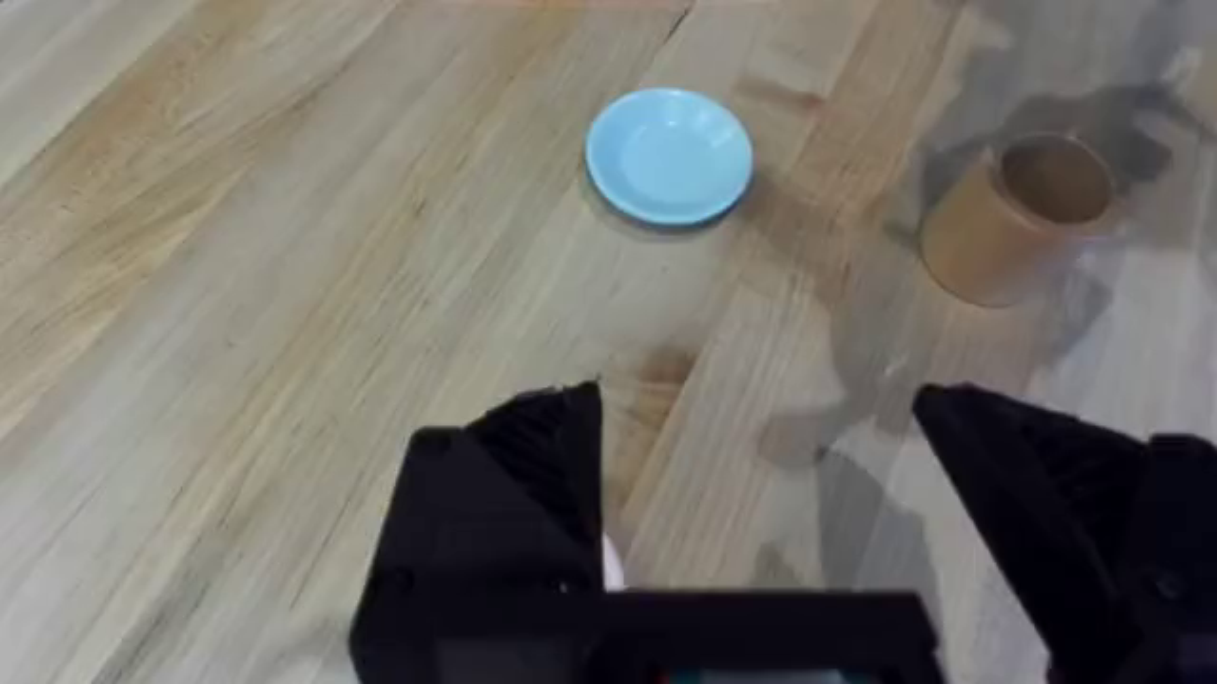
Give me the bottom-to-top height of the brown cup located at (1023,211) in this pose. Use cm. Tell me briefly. Its top is 5.8 centimeters up.
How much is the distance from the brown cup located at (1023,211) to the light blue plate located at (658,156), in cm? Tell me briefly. Straight line: 15.8 centimeters.
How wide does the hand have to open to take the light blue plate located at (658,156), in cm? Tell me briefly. Somewhere near 7.9 centimeters.
